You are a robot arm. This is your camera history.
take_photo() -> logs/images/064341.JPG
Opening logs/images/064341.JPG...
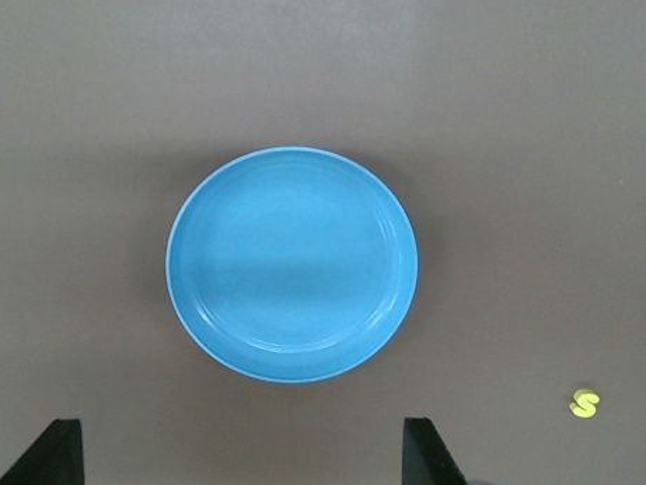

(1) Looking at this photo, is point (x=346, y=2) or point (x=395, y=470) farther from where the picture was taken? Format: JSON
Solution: {"estimate": "point (x=395, y=470)"}
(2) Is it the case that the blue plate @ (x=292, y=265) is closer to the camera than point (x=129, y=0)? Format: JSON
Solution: {"estimate": false}
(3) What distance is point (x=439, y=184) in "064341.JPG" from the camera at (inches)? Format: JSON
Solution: {"estimate_in": 17.4}
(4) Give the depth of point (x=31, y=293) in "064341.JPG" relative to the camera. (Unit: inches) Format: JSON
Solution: {"estimate_in": 17.3}
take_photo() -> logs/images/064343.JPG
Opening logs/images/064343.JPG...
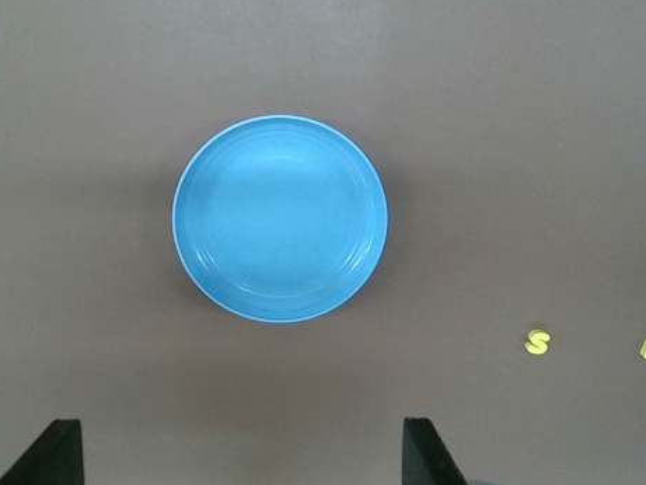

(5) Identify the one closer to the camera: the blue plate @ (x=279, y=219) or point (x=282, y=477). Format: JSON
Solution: {"estimate": "blue plate @ (x=279, y=219)"}
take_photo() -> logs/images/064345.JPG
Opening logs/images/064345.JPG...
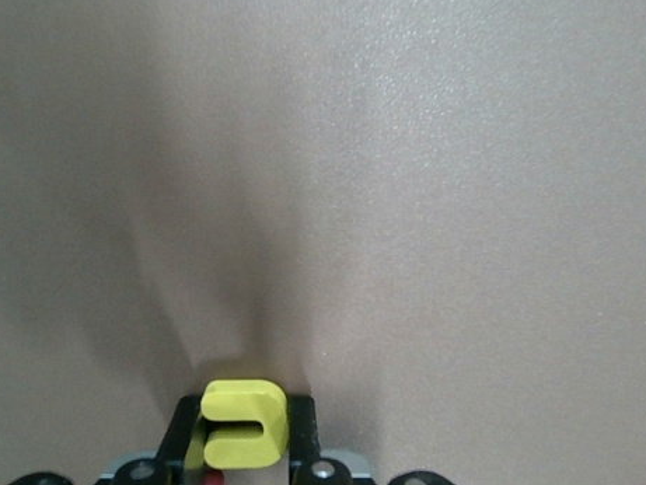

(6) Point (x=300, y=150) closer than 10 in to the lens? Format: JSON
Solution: {"estimate": true}
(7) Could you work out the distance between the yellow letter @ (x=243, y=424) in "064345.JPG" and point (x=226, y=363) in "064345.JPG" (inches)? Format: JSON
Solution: {"estimate_in": 0.7}
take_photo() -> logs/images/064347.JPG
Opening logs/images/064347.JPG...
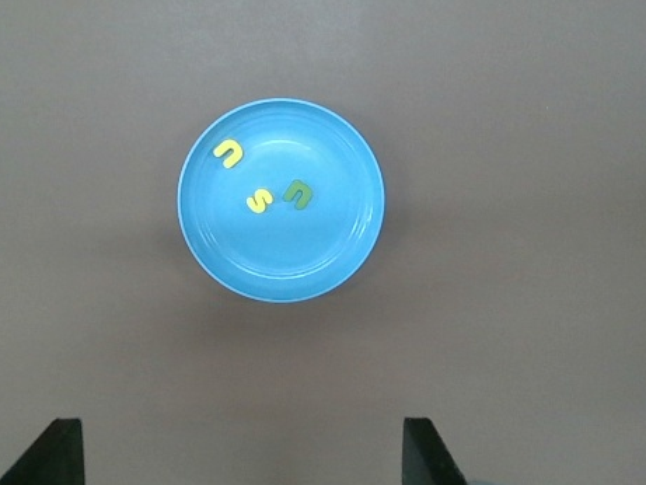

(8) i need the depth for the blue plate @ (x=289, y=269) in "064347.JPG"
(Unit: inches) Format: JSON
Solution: {"estimate_in": 21.6}
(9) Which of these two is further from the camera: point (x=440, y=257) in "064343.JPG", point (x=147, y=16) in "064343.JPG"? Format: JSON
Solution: {"estimate": "point (x=440, y=257) in \"064343.JPG\""}
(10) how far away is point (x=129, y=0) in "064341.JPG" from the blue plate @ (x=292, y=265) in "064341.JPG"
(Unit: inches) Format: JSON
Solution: {"estimate_in": 9.3}
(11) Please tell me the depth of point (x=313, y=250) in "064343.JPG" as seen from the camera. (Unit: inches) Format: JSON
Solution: {"estimate_in": 20.7}
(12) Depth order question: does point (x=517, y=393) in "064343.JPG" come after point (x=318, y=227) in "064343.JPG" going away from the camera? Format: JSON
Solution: {"estimate": true}
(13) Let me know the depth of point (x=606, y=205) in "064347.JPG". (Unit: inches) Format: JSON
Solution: {"estimate_in": 22.3}
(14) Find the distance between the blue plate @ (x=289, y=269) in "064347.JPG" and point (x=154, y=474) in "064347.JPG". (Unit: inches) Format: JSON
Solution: {"estimate_in": 11.2}
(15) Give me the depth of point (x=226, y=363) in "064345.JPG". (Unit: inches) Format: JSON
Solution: {"estimate_in": 6.0}
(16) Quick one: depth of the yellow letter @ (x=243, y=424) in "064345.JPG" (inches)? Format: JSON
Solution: {"estimate_in": 6.0}
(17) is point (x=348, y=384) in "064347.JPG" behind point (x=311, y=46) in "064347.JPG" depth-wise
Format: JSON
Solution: {"estimate": true}
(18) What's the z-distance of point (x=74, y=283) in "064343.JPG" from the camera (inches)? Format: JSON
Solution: {"estimate_in": 20.5}
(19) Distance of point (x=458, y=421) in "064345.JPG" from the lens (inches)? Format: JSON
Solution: {"estimate_in": 6.5}
